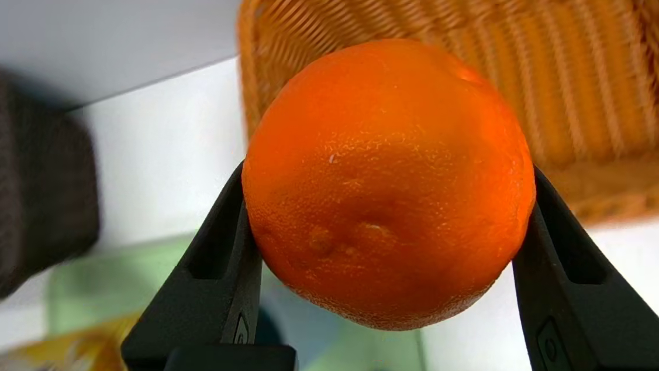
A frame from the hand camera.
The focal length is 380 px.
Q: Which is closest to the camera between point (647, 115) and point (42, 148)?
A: Point (647, 115)
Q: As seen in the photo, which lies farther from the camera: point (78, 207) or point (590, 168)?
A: Point (78, 207)
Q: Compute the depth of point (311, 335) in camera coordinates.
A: Roughly 31.3 cm
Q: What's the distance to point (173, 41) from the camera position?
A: Roughly 33.5 cm
